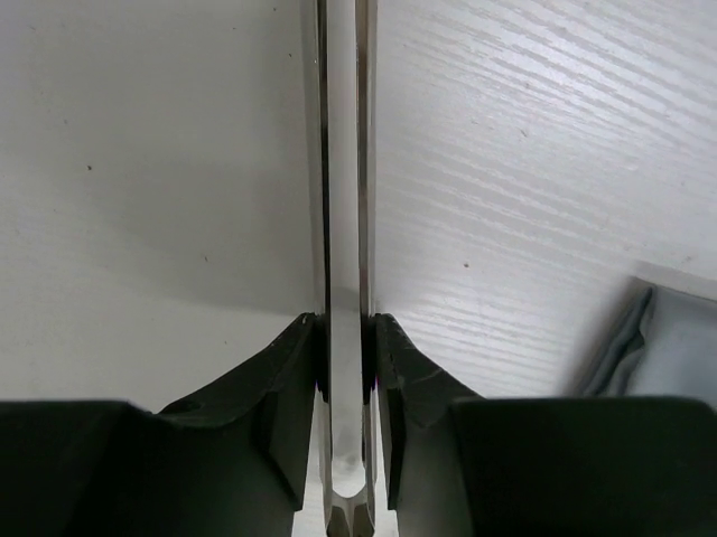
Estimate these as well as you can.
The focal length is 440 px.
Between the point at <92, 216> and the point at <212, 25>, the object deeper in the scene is the point at <92, 216>.
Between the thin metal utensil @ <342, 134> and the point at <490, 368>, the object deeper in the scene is the point at <490, 368>.
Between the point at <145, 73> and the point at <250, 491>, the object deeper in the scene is the point at <145, 73>.
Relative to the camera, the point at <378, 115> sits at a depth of 13 cm.
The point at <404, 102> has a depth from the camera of 13 cm.
